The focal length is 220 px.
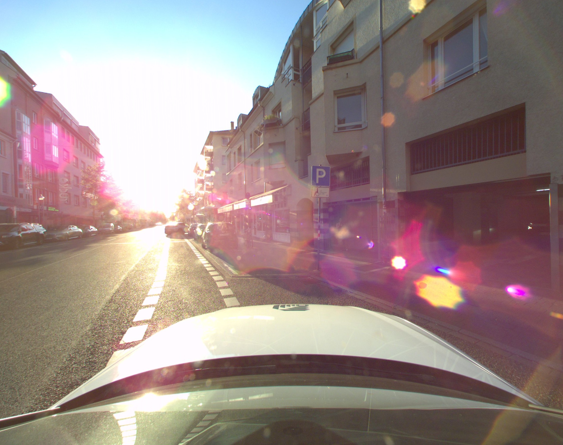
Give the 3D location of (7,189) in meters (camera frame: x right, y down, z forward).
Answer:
(-25.83, -3.11, 21.55)

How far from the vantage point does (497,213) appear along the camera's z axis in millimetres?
10315

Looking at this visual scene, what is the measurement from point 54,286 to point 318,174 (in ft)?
24.3

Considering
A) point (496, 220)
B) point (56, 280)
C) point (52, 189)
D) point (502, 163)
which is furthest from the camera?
point (52, 189)

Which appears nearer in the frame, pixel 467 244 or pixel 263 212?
pixel 467 244

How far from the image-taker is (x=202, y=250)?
12.8m

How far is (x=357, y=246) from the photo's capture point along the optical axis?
1056 centimetres

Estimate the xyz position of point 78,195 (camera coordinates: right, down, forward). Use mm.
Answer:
(-33300, -4361, 37219)

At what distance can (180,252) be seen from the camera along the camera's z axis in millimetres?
11723

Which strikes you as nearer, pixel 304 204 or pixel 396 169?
pixel 396 169

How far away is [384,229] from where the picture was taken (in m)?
7.30

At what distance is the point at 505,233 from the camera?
11.3 metres

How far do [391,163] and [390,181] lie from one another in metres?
0.59

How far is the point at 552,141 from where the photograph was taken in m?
4.08

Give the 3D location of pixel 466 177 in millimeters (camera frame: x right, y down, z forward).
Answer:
(4735, -1125, 5465)

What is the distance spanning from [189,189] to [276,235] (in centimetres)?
2595

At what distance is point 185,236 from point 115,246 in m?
12.2

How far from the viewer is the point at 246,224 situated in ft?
69.7

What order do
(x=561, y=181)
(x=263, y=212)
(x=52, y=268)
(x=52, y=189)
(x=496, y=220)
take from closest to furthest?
(x=561, y=181)
(x=52, y=268)
(x=496, y=220)
(x=263, y=212)
(x=52, y=189)

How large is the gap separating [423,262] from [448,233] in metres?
3.22

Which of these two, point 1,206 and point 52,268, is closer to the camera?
point 52,268

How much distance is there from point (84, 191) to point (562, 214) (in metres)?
53.5

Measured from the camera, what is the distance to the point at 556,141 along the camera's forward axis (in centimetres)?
403
